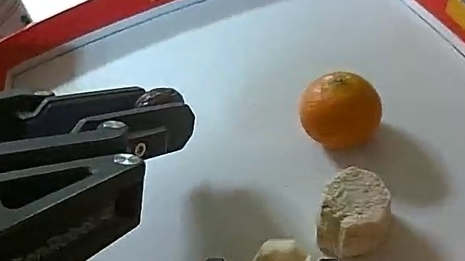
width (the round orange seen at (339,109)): 3.4 centimetres
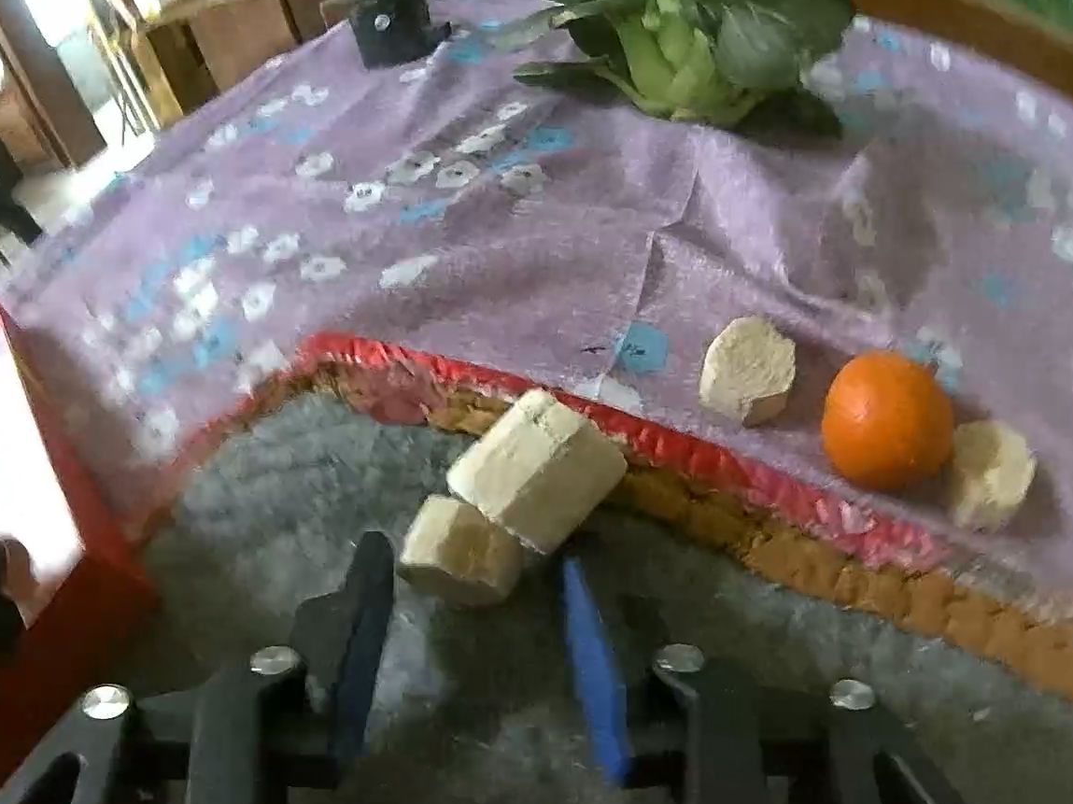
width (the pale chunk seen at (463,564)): 2.4 centimetres
